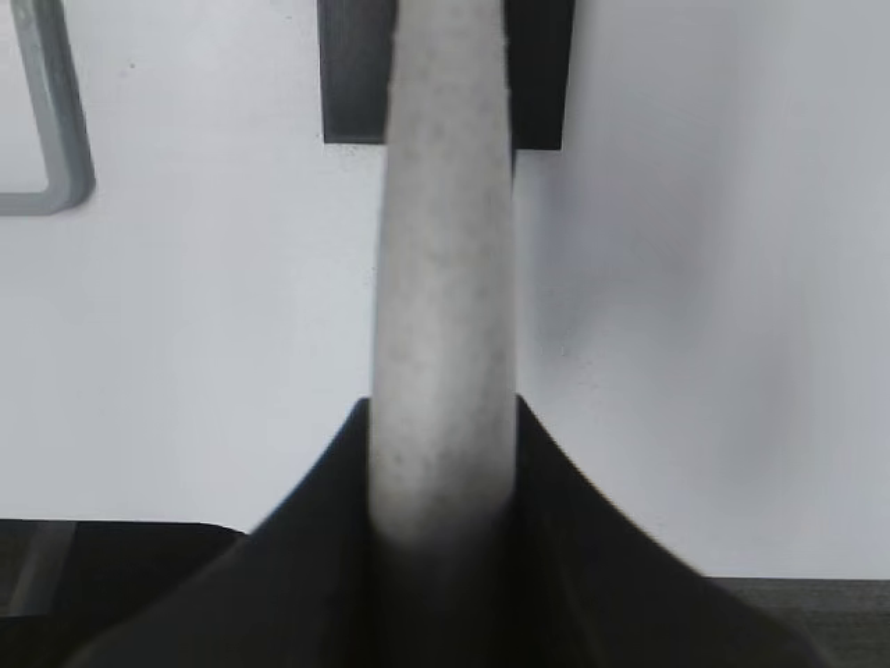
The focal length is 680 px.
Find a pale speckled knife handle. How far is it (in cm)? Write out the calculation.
Position in the image: (442, 400)
Opposite edges: (377, 324), (513, 327)
Span in pixels = √((513 - 377)² + (327 - 324)²) = 136 px
Real span ≈ 1.8 cm
Depth = focal length · real span / span in pixels = 680 · 1.8 / 136 = 9.0 cm
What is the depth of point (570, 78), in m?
0.226
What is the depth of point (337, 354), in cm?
26.5
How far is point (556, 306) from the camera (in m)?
0.259
